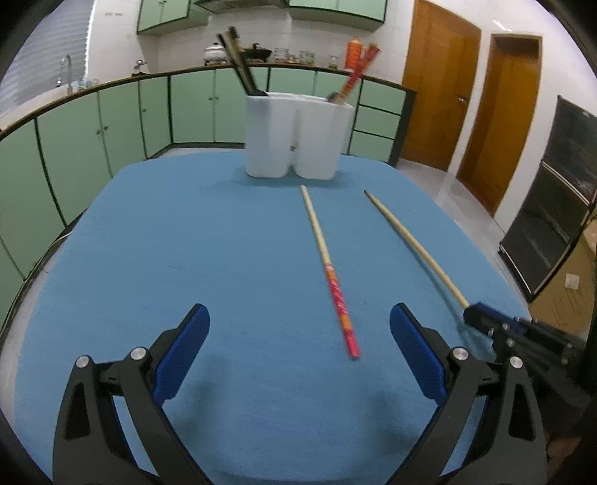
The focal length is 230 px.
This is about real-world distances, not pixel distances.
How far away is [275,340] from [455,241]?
10.60 inches

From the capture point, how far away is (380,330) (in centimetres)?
15.7

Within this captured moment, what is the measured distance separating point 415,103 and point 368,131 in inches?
35.32

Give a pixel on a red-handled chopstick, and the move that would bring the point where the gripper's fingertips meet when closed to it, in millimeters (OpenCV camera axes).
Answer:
[328, 269], offset (25, -14, 66)

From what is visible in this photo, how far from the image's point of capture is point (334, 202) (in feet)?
0.956

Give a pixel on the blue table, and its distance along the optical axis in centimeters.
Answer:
(186, 231), 21.7 centimeters

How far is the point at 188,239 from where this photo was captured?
210 mm

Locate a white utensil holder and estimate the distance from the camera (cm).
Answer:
[294, 135], 29.5 cm

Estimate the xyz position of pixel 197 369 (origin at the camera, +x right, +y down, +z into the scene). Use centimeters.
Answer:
(-6.6, 7.9, 12.0)

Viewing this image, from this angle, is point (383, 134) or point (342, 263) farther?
point (383, 134)

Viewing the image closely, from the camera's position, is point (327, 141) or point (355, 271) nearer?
point (355, 271)

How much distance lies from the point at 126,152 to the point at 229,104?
919 millimetres

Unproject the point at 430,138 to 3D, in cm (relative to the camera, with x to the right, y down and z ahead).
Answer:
(148.0, -120.7, 211.1)

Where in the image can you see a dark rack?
[556, 194]

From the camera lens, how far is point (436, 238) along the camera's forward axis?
26.2 cm

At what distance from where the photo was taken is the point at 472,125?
5.904ft

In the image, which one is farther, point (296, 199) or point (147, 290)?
point (296, 199)

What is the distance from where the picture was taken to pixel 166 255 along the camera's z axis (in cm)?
19.0

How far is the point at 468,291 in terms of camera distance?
0.196 metres

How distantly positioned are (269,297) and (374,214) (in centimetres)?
18.1

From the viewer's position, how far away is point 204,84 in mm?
1449
